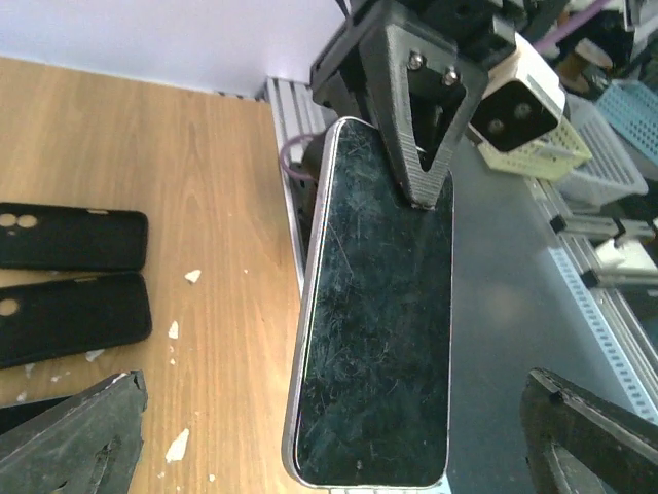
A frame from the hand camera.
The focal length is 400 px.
excess range of the spot at (99, 169) relative to the screen seen at (375, 320) = 331mm
the spot at (370, 230)-to-spot at (649, 275) depth gap = 556mm
distance from camera to the spot at (291, 336) = 451mm
the spot at (545, 430) camera range = 83mm
the spot at (414, 274) distance from lens = 171mm
camera depth of the spot at (234, 98) = 650mm
straight-line distance the spot at (291, 336) to the screen seen at (375, 320) = 308mm
the spot at (545, 430) to the spot at (99, 169) dist = 536mm
